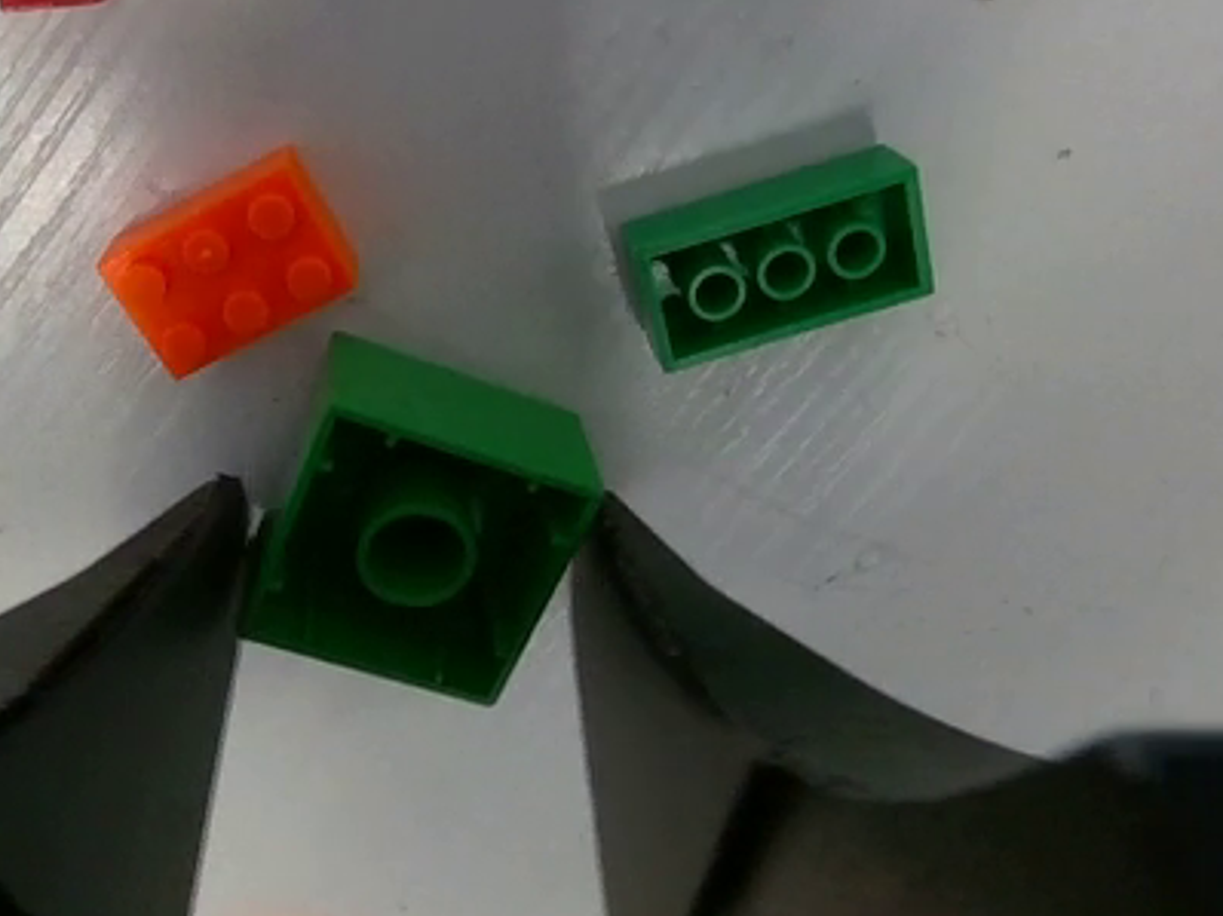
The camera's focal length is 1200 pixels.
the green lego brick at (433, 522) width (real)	3 centimetres
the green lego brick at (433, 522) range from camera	14 centimetres
